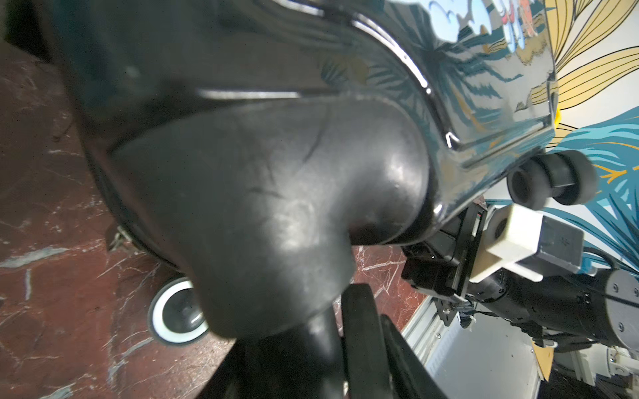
(1) Estimate how far from the lens point column 146, row 275 is. [centimeters]
Solution: 21.1 cm
(2) what is distance between point column 430, row 251 and point column 67, row 255
[centimeters]
Solution: 32.9 cm
(3) Which lies at the greater depth: point column 450, row 318 or point column 120, row 301?
Solution: point column 450, row 318
(4) Estimate the distance from the camera to point column 430, row 251. [centimeters]
Solution: 23.5 cm
(5) How far does the camera sit from point column 67, row 255 in centimeters?
Solution: 18.4 cm
(6) Quick check: how far is point column 450, row 318 from point column 120, row 301 in centimeters?
Solution: 56.8 cm
(7) Find the distance between point column 509, row 295 and the camera. [centimeters]
Solution: 24.2 cm
